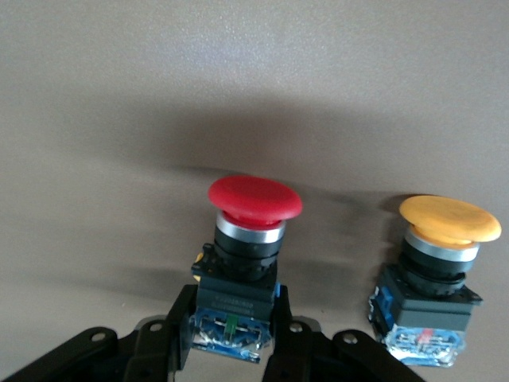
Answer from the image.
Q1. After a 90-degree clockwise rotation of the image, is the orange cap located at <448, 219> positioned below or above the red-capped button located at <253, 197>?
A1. Below.

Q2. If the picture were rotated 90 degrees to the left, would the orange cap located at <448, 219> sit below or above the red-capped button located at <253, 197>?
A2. Above.

